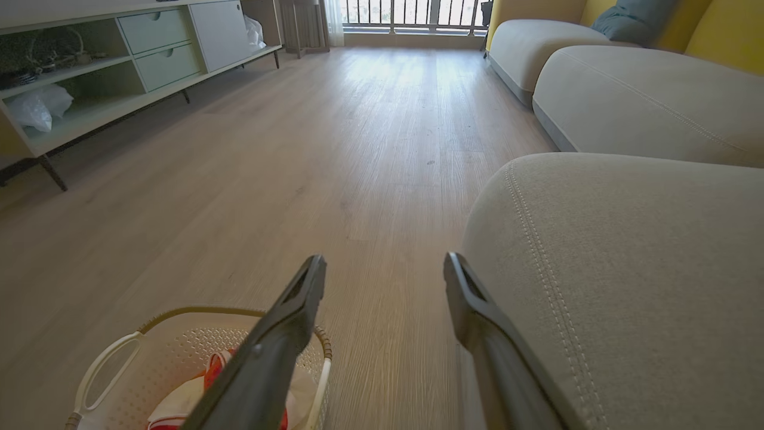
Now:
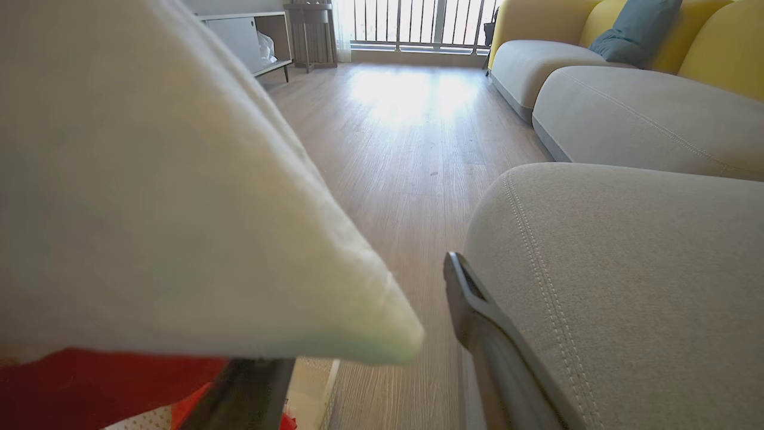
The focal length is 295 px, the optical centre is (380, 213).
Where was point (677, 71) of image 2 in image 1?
[683, 50]
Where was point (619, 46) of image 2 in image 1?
[623, 24]
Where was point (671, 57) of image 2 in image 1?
[677, 35]
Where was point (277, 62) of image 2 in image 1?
[266, 47]
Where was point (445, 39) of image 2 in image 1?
[441, 20]
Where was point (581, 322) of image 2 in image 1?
[599, 349]
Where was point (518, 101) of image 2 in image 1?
[518, 84]
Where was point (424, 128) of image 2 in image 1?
[420, 114]
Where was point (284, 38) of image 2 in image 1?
[273, 22]
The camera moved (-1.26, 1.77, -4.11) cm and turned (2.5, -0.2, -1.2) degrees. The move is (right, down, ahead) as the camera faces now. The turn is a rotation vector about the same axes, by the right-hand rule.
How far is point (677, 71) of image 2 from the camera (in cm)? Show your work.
Match in image 1: (683, 50)
Lens distortion: too large to triangulate
Depth by eye: about 122.4 cm
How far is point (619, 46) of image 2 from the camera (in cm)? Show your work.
Match in image 1: (623, 24)
Lens distortion: too large to triangulate
Depth by eye: about 134.5 cm
